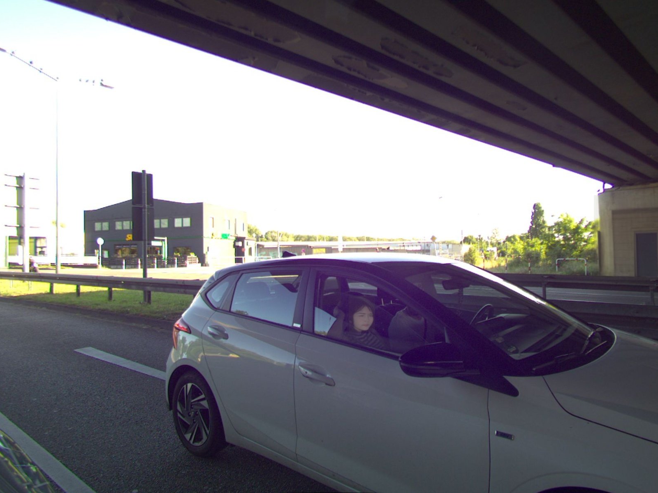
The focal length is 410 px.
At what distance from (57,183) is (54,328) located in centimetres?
1366

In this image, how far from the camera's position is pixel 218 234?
50768 millimetres

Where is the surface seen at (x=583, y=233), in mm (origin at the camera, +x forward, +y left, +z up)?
(47238, -29480, 1448)

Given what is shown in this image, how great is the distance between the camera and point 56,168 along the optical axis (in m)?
19.3

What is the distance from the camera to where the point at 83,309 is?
407 inches

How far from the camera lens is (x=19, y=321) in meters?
9.61

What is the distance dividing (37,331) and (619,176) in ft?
75.6

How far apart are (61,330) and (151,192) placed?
442 centimetres

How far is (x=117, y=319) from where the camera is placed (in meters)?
9.11

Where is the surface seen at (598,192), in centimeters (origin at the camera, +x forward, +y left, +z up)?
(2175, -1441, 282)

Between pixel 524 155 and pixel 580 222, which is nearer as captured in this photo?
pixel 524 155

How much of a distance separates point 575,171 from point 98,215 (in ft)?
174

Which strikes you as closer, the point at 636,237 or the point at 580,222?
the point at 636,237

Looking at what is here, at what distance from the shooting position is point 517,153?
14.9m

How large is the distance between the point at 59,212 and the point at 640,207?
28.1 meters

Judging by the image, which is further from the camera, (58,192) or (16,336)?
(58,192)

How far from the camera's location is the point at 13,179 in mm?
20957

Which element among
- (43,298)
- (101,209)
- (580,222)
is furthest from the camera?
(101,209)

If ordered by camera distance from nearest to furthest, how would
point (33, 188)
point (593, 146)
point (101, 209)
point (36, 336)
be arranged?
point (36, 336) → point (593, 146) → point (33, 188) → point (101, 209)

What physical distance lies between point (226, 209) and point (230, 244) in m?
4.31

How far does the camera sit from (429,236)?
3045 centimetres

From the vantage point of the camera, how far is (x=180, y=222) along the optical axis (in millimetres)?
48946

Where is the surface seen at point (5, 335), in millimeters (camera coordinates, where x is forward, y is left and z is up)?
(7783, 6070, -1632)
